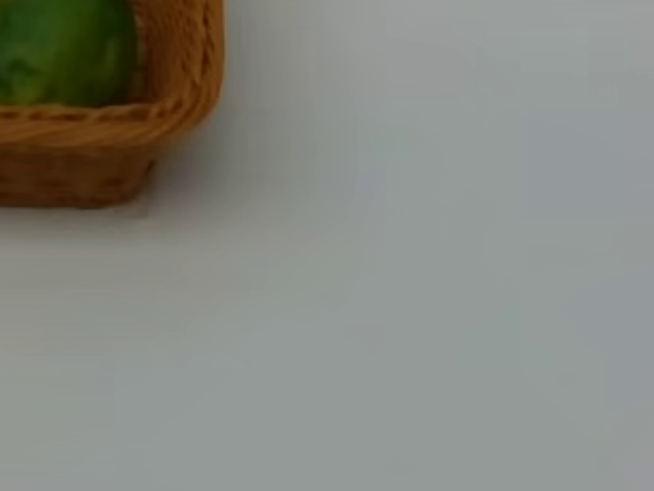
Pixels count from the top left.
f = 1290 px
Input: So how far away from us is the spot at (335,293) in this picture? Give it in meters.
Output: 0.521 meters
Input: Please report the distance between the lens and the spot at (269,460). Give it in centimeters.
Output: 45.7 centimeters
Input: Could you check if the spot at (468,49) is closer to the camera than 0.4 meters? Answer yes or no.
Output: No
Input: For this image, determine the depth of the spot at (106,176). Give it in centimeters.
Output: 51.9 centimeters
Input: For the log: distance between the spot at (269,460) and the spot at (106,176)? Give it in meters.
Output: 0.140 meters
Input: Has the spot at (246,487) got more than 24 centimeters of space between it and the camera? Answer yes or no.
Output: Yes
